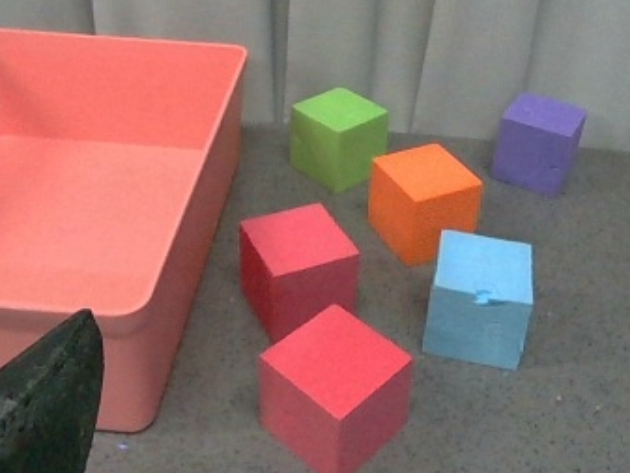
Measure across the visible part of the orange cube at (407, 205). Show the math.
True span ≈ 8.5 cm
Edges: (375, 229), (464, 165)
Span in the image = √((464 - 375)² + (229 - 165)²) = 110 px
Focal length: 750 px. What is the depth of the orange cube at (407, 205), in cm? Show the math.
Depth = focal length · true span / span in the image = 750 · 8.5 / 110 = 58.0 cm
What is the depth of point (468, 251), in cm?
48.1
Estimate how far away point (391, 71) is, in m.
0.716
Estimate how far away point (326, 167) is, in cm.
63.1
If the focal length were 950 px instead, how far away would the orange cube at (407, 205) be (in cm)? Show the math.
Depth = focal length · true span / span in the image = 950 · 8.5 / 110 = 73.4 cm
